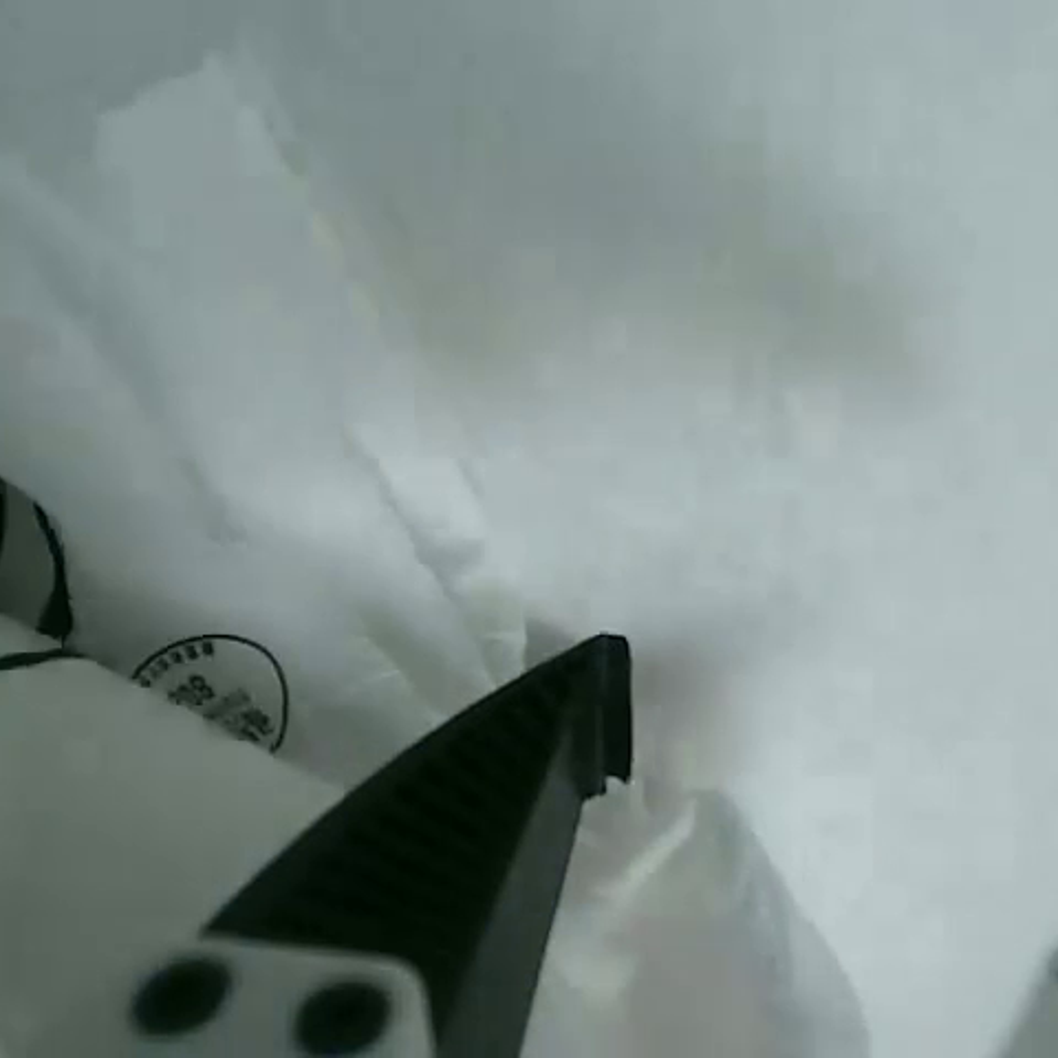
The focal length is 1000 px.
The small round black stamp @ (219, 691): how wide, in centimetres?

around 1.7 centimetres

